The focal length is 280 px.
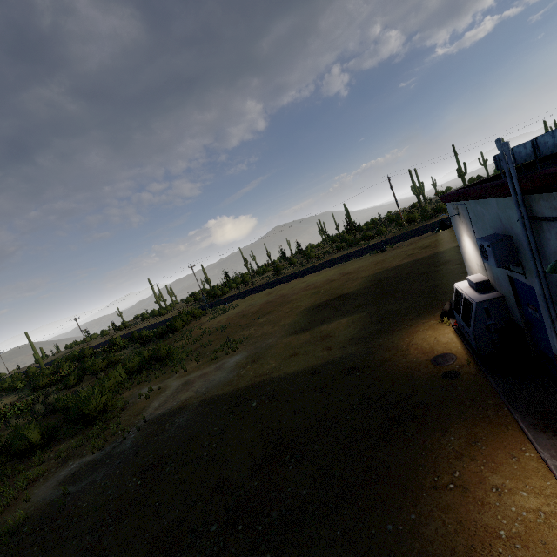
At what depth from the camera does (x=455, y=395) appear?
21.6ft

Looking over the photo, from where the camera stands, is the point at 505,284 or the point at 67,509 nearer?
the point at 505,284

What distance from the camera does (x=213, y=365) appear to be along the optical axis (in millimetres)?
17297

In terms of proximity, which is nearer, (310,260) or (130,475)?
(130,475)

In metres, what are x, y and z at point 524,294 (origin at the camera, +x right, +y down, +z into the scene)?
(5.28, 0.35, 5.98)

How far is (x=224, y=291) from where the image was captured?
54.1 m

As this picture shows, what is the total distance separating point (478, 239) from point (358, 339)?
7.11 meters

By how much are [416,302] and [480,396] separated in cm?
764

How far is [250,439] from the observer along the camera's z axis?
27.6ft

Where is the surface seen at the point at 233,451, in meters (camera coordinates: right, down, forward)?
(-1.32, 5.09, 8.21)

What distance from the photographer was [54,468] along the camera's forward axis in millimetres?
12414

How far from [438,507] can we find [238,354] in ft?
44.7

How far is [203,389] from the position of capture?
1411cm

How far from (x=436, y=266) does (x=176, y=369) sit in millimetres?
18287

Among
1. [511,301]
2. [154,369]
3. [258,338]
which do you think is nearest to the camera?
[511,301]

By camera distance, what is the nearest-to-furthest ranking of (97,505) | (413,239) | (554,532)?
(554,532) < (97,505) < (413,239)

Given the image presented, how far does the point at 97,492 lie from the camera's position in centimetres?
913

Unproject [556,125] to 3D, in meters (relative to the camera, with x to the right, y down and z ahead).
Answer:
(78.00, -42.85, 78.12)

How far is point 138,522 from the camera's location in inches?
276

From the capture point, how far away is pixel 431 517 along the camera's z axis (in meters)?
4.39

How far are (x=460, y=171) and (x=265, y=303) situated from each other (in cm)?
5265

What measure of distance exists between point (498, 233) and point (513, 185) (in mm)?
1629

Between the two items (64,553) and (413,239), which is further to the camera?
(413,239)
